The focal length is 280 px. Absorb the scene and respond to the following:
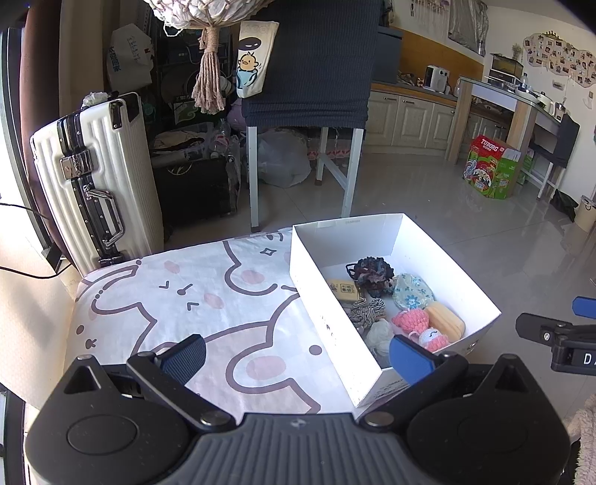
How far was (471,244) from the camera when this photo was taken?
3.305ft

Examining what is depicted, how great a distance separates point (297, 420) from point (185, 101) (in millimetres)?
1394

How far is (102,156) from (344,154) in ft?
4.08

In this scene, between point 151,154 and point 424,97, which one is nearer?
point 151,154

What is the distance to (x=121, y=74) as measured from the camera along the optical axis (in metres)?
0.81

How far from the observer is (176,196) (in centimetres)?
88.6

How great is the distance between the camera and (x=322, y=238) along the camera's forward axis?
534 mm

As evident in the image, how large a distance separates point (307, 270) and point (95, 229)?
1.610ft

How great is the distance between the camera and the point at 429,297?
1.642 ft

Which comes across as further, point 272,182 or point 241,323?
point 272,182

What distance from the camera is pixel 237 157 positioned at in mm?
967

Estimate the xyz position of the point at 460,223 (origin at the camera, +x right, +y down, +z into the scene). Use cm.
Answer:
(77.0, -23.1, 113.2)

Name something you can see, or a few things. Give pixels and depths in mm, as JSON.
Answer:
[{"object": "cartoon-print cloth", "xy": [186, 298], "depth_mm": 505}, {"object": "white cardboard box", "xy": [328, 317], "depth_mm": 402}]

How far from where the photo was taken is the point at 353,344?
0.34 meters

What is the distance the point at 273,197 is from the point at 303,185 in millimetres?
194

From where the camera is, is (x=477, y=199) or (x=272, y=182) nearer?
(x=272, y=182)

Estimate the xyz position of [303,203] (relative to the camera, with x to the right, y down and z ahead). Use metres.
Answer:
(0.025, -0.286, 1.139)

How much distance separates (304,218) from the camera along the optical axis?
1.05 metres
